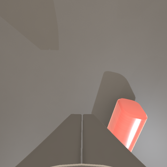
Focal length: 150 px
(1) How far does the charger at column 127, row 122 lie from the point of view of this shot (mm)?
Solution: 124 mm.
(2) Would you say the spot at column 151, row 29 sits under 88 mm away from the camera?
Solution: No.
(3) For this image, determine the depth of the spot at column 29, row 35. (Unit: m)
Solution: 0.128 m.
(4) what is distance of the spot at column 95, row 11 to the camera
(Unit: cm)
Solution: 12.1 cm.
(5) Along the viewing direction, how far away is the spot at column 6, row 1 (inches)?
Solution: 4.7 in.
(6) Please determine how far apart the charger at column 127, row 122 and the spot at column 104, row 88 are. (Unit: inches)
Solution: 1.5 in.
